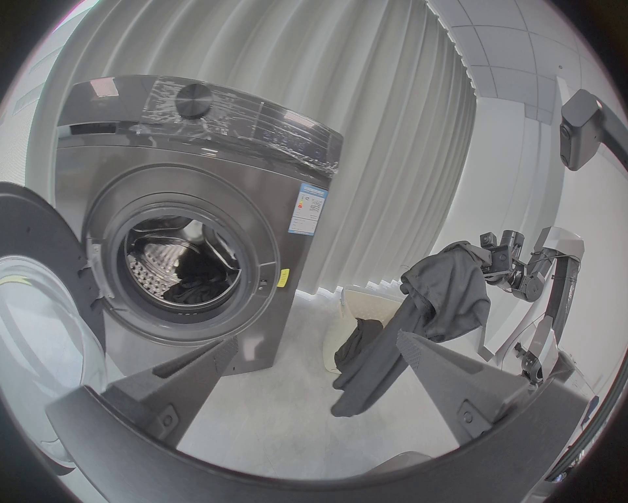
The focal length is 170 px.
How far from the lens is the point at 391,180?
1.03m

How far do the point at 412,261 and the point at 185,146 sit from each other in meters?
2.03

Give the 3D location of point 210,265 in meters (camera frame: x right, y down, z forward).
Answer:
(-0.408, 0.056, 0.607)

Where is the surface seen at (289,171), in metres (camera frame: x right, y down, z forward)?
(-0.046, -0.150, 0.303)

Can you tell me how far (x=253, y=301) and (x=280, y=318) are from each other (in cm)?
11.3

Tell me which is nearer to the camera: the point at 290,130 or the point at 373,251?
the point at 290,130

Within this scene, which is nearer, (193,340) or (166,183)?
(166,183)

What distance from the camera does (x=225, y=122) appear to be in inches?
8.24

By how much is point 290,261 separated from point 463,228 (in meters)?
2.30

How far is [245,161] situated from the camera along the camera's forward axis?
25.9 centimetres

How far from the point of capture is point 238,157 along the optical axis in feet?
0.82

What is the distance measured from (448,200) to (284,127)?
2.15m

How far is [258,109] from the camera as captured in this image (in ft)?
0.74

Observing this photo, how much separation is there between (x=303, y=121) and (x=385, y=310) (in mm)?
874

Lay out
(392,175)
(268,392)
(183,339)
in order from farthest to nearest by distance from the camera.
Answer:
1. (392,175)
2. (268,392)
3. (183,339)

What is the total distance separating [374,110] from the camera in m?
0.74

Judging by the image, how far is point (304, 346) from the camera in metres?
0.77

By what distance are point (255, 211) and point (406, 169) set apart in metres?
1.20

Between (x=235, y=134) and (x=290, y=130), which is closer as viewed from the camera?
(x=235, y=134)

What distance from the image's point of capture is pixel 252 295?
1.339 ft

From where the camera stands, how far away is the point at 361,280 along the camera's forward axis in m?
1.41

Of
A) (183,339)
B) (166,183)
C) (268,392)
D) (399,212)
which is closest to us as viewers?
(166,183)

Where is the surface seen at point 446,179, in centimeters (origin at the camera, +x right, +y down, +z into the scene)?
(137.5, -73.9, 139.9)
